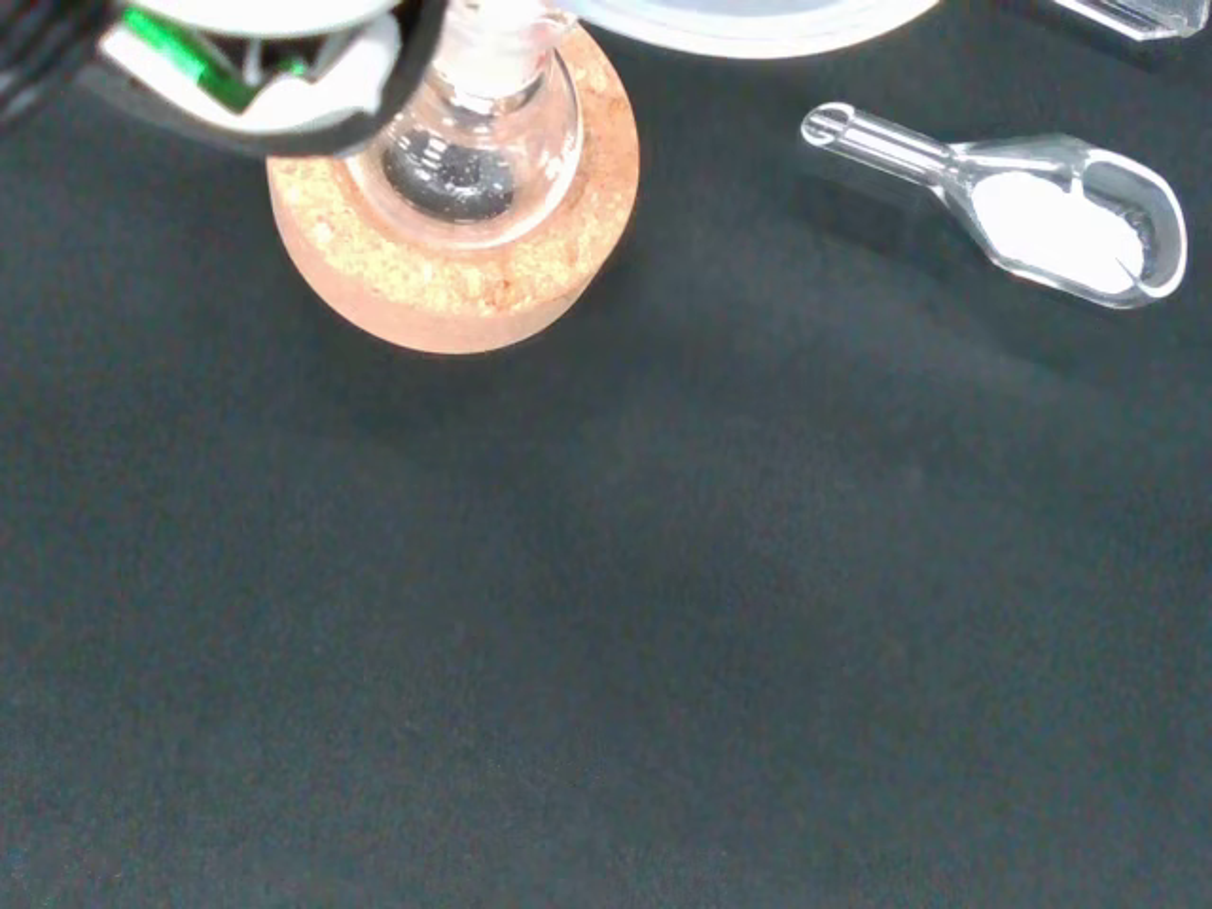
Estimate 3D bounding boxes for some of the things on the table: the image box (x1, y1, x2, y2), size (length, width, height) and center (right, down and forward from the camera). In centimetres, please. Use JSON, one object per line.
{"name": "round cork stand", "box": [267, 28, 638, 354], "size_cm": [7.8, 5.1, 3.0], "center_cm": [-2.7, -5.0, 25.5]}
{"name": "clear plastic scoop", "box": [801, 102, 1187, 309], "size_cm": [10.5, 3.2, 2.0], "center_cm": [10.1, -6.7, 29.8]}

